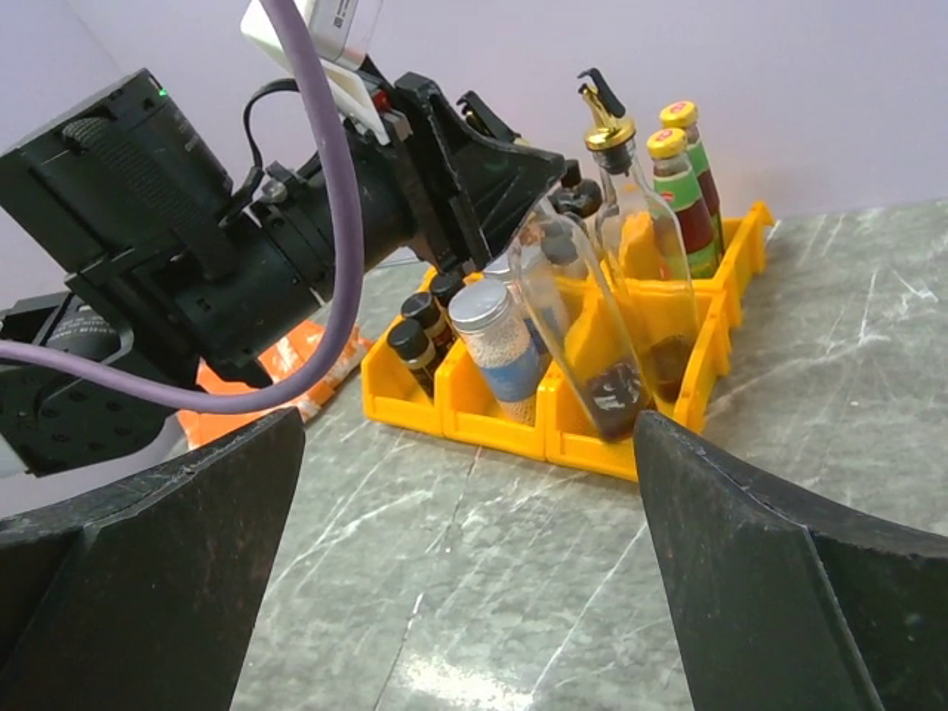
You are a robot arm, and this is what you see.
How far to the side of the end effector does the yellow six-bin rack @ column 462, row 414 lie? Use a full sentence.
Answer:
Seen from the wrist camera, the yellow six-bin rack @ column 462, row 414 is offset from the fingertips by 1.9 cm to the left.
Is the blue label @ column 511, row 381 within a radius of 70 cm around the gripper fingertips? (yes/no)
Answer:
yes
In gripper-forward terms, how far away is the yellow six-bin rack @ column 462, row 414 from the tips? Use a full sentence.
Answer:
The approach depth from the fingertips to the yellow six-bin rack @ column 462, row 414 is about 24.3 cm.
